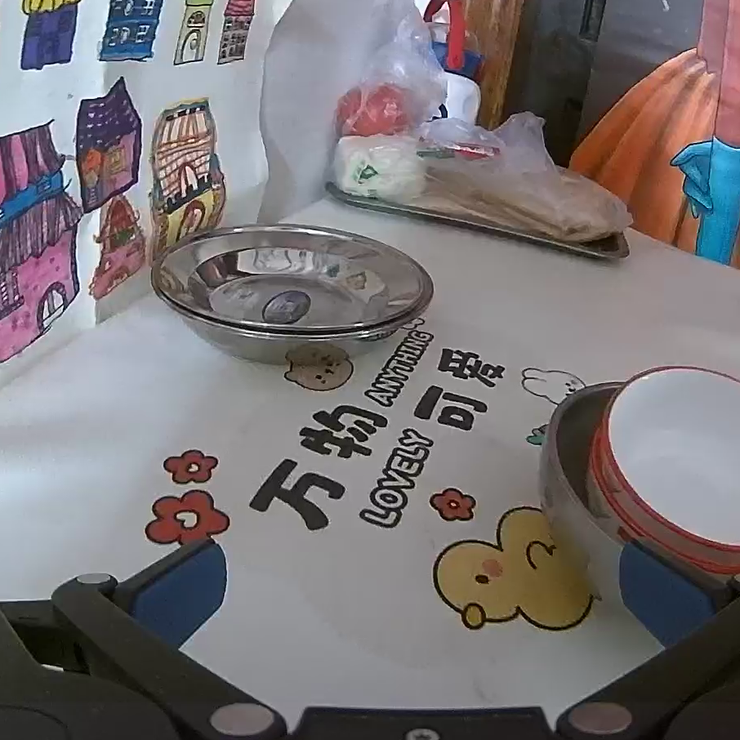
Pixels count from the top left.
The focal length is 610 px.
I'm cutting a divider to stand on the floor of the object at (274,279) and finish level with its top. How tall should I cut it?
around 1.0 in

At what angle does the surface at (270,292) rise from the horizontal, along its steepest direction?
around 4°

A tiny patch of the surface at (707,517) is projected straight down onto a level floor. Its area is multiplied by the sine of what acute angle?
around 85°

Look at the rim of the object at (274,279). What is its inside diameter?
around 5.9 in

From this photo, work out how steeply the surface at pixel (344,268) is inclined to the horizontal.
around 32°

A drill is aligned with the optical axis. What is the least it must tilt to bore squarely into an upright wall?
around 31°

